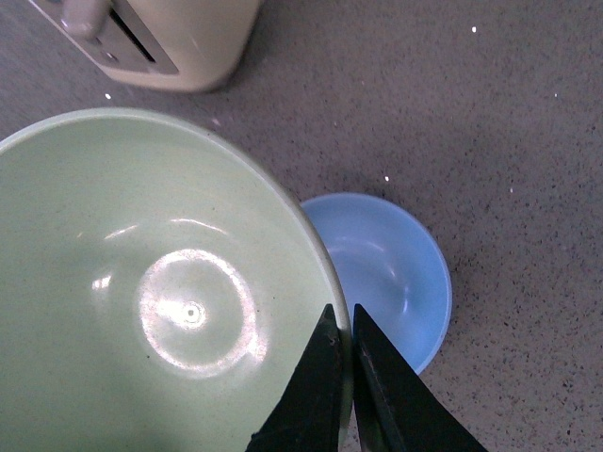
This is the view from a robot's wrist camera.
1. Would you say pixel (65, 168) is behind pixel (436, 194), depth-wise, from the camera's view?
no
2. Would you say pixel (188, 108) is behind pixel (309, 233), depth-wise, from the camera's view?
yes
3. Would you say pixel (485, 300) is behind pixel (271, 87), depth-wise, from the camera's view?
no
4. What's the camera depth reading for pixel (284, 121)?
It's roughly 323 millimetres from the lens.
